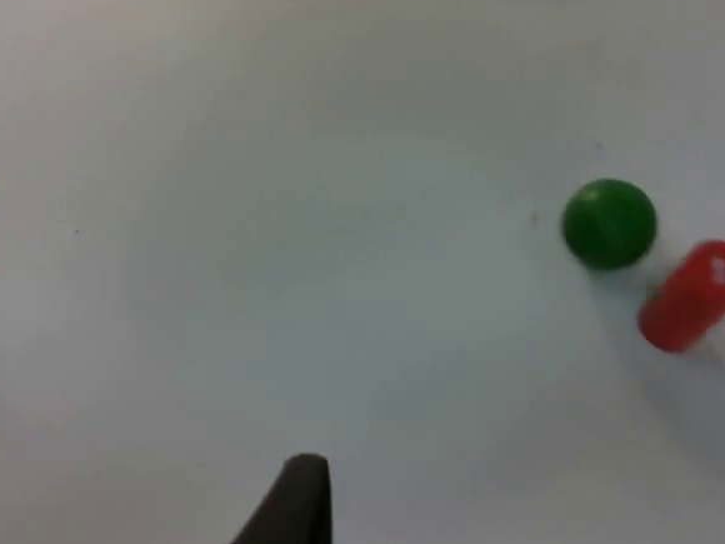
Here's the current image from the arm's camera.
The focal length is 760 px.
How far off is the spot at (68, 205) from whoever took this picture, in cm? 40.3
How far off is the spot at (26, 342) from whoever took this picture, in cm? 36.8
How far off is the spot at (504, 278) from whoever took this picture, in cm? 38.8
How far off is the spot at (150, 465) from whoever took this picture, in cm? 34.2
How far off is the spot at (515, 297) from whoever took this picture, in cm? 38.4
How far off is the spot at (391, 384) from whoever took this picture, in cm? 36.1
